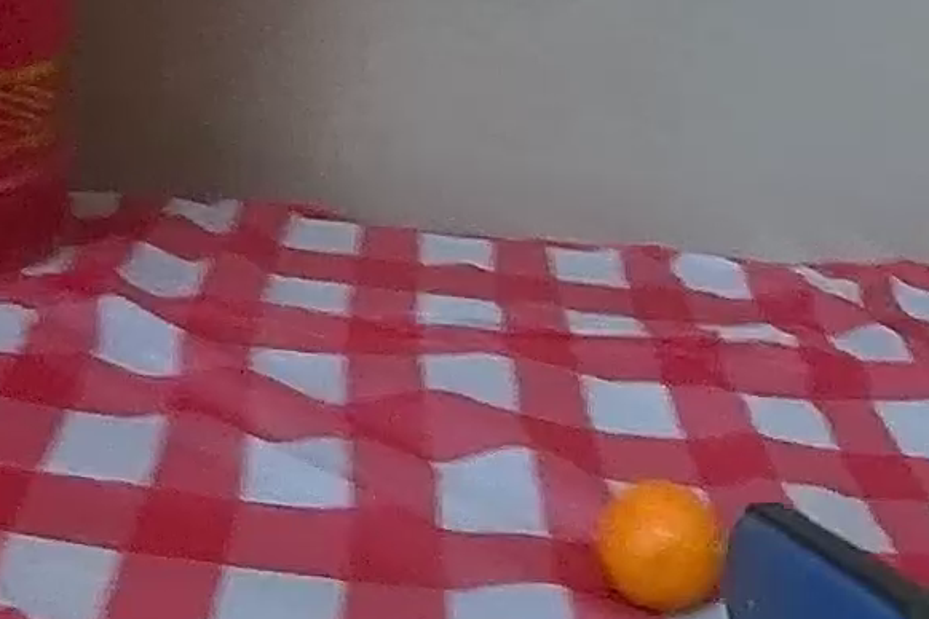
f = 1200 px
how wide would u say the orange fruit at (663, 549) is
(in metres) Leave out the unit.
0.029
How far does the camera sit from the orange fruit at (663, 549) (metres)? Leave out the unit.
0.269
